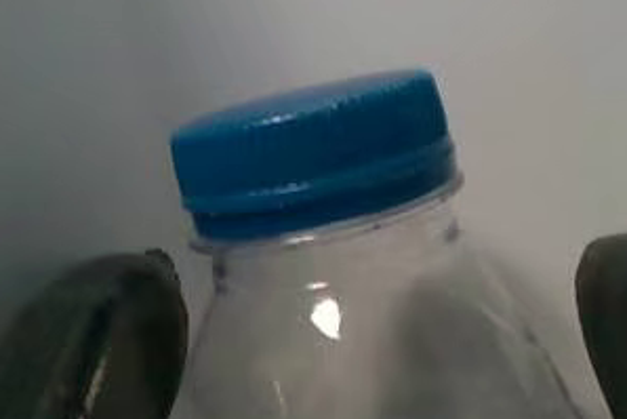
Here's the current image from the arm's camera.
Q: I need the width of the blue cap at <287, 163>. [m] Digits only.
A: 0.014
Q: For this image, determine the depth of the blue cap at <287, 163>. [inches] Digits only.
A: 3.5
